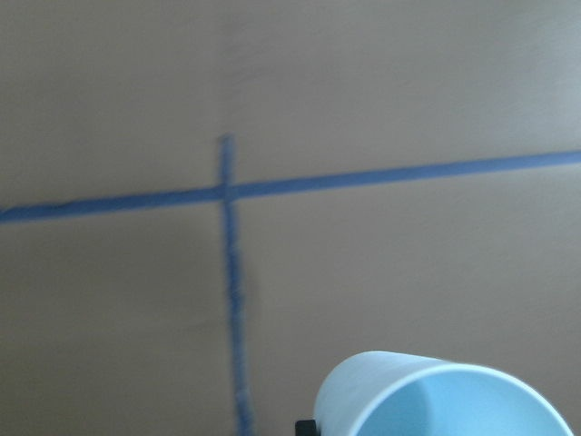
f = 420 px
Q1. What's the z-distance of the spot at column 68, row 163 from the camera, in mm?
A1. 268 millimeters

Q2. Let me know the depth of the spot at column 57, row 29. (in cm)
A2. 27.2 centimeters

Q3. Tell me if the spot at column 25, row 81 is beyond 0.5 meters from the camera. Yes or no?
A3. no

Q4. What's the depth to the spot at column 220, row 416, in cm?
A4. 28.1 centimeters

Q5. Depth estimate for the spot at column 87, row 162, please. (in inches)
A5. 10.6 inches

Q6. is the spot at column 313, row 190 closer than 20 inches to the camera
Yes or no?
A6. yes

